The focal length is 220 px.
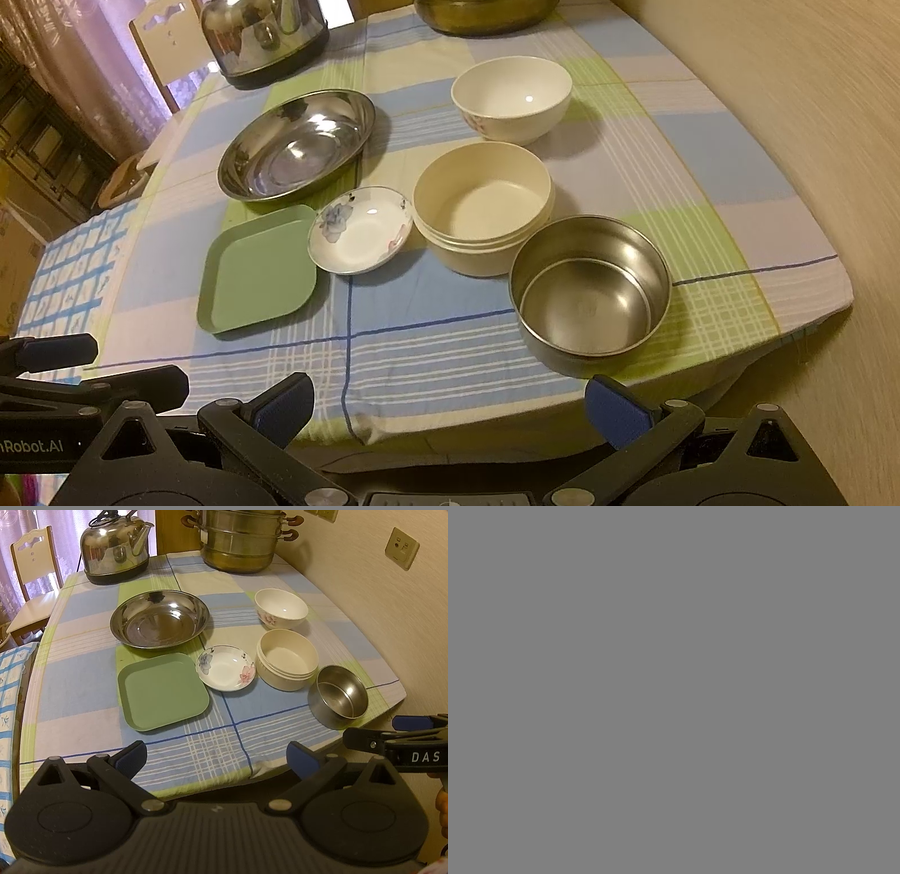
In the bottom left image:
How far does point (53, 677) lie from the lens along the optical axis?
0.34 m

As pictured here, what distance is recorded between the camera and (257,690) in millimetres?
375

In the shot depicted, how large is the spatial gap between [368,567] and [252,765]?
59.2 cm

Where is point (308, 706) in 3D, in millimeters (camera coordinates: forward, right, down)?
(365, 150, 26)

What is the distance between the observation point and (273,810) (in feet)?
0.19

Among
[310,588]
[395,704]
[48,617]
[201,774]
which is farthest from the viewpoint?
[48,617]

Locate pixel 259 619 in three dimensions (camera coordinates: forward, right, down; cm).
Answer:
(49.0, 8.5, -17.0)

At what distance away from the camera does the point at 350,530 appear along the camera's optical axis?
42.3 centimetres

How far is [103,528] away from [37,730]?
0.55 meters

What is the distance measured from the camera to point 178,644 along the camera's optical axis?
1.238 feet

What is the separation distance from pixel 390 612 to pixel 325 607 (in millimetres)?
210

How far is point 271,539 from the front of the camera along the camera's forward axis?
0.53 meters

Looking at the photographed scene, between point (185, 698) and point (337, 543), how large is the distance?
0.65 metres

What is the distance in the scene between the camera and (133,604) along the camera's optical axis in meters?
0.45

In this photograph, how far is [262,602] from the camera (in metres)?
0.46

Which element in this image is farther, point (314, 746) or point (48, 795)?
point (314, 746)

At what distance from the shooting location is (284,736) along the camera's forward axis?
331 millimetres

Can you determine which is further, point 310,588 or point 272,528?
point 310,588

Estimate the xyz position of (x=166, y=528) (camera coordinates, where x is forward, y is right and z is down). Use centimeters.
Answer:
(60.2, -20.4, -59.4)

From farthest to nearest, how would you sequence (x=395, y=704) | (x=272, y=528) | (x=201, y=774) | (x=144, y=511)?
(x=144, y=511), (x=272, y=528), (x=395, y=704), (x=201, y=774)

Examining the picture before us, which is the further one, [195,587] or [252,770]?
[195,587]

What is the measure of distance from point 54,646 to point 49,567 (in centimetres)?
126.7

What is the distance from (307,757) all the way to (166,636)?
38.7 centimetres
